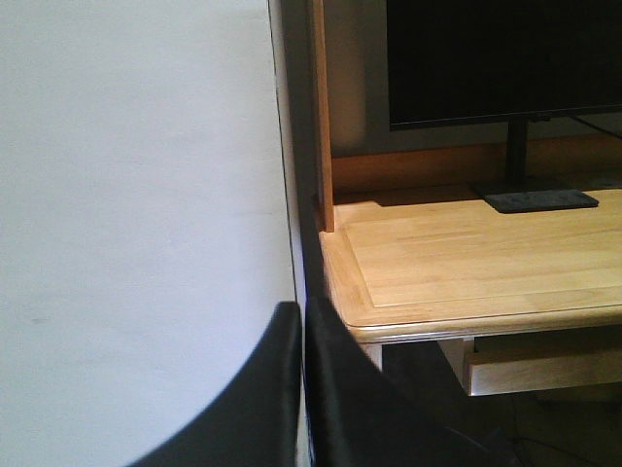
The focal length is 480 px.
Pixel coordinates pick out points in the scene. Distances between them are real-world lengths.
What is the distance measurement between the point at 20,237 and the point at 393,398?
875 millimetres

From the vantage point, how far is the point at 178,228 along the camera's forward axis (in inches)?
31.92

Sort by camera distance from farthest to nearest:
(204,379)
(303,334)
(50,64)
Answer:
(204,379) > (50,64) > (303,334)

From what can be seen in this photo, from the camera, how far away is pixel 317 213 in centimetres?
85.4

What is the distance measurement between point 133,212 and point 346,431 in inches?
30.95

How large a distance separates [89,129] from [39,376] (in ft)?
1.574

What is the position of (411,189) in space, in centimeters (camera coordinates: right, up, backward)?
(23.0, 5.0, -101.9)

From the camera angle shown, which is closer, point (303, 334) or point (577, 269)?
point (303, 334)

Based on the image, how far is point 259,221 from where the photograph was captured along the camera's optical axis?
0.810m

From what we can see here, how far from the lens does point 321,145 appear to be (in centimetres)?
77.2

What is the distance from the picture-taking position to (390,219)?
2.824ft

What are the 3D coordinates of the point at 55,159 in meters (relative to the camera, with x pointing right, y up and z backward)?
(-0.387, 0.085, -0.764)

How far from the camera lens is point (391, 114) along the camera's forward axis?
0.842m

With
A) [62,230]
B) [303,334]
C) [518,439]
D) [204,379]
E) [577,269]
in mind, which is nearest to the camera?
[303,334]

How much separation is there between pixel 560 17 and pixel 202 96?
0.592 metres

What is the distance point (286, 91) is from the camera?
0.775m

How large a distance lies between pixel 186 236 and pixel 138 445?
460mm

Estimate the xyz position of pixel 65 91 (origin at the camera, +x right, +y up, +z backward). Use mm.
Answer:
(-354, 181, -730)

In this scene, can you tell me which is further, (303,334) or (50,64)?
(50,64)

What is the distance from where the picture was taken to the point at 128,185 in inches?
30.83

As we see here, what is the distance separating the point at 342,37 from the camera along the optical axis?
3.145 feet

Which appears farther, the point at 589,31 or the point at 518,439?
the point at 518,439

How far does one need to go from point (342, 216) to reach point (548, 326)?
0.420 meters
